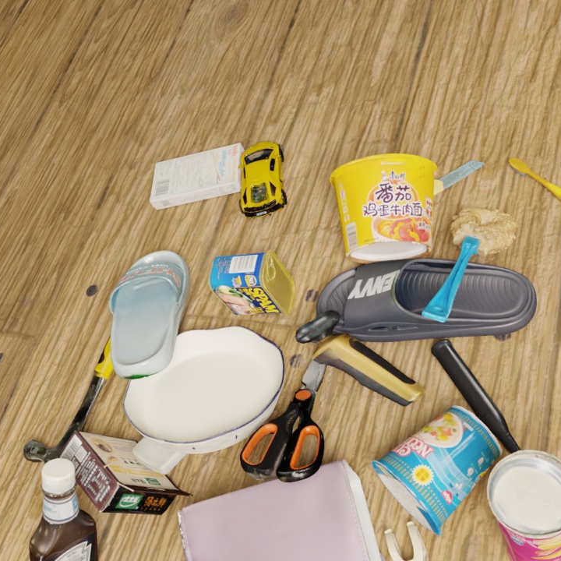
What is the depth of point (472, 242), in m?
0.81
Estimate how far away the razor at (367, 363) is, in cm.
85.8
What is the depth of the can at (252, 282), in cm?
96.0
